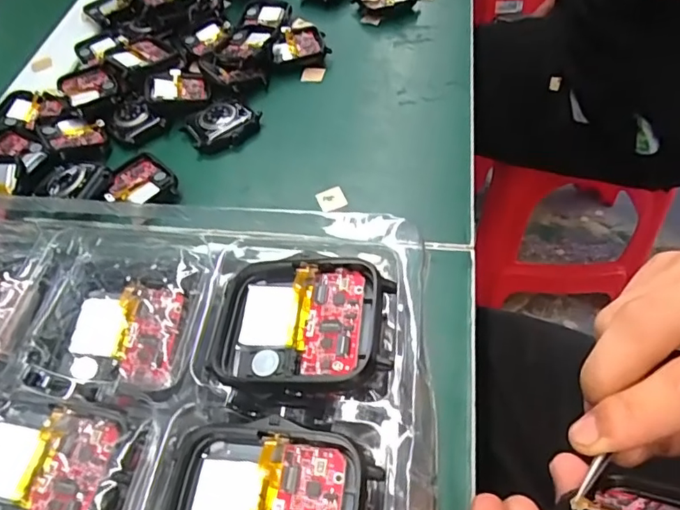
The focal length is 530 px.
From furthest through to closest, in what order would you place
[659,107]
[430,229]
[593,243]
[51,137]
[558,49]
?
[593,243] → [558,49] → [659,107] → [51,137] → [430,229]

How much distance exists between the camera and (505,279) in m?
1.00

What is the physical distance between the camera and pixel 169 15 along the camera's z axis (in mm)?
403

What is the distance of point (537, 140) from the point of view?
26.06 inches

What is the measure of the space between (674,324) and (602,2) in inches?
19.53

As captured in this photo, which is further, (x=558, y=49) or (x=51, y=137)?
(x=558, y=49)

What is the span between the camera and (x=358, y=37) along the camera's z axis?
40.1 centimetres

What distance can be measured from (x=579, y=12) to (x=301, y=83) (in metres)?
0.40

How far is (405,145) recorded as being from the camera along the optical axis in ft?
1.08

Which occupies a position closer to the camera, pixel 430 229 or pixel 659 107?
pixel 430 229

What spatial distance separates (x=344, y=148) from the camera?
0.33 m

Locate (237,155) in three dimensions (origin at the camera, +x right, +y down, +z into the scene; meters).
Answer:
(-0.065, -0.063, 0.337)

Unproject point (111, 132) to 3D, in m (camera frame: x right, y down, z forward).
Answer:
(-0.150, -0.081, 0.349)

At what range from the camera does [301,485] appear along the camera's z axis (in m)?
0.12

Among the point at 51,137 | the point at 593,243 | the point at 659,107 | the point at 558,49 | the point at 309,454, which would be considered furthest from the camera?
the point at 593,243

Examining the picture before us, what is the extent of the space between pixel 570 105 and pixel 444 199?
0.42 m

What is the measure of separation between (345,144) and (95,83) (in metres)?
0.18

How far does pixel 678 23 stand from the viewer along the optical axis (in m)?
0.50

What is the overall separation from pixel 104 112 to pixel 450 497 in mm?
309

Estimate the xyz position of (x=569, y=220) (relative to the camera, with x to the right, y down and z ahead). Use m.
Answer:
(0.528, -0.080, 1.213)

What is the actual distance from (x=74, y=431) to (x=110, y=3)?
1.368 feet

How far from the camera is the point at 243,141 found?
13.38 inches

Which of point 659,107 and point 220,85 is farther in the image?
point 659,107
